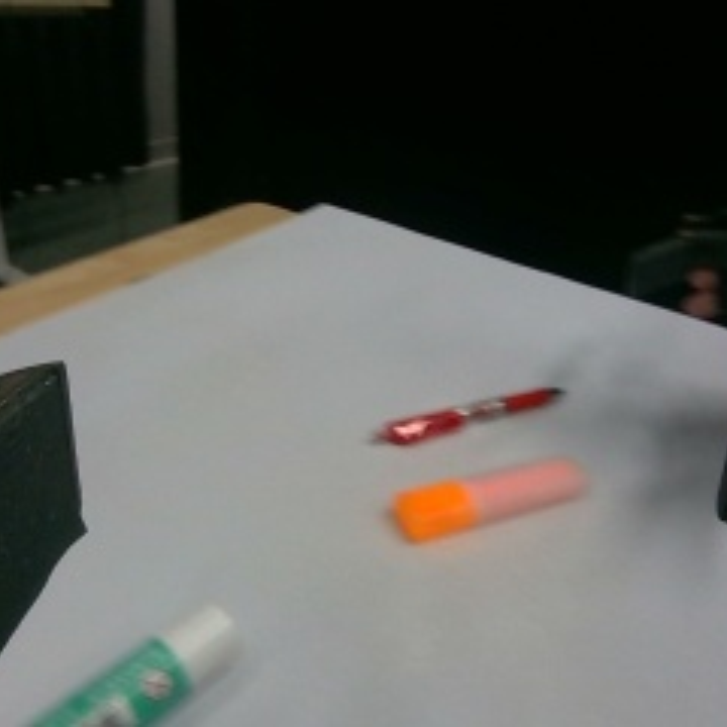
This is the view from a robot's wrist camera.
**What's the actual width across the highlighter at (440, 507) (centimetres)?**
The highlighter at (440, 507): about 2.5 cm.

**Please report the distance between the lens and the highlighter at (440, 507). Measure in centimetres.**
The highlighter at (440, 507) sits about 33.1 cm away.

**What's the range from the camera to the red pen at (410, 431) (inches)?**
Depth: 15.5 in.

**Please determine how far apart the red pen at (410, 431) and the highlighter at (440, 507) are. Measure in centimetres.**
~7.0 cm

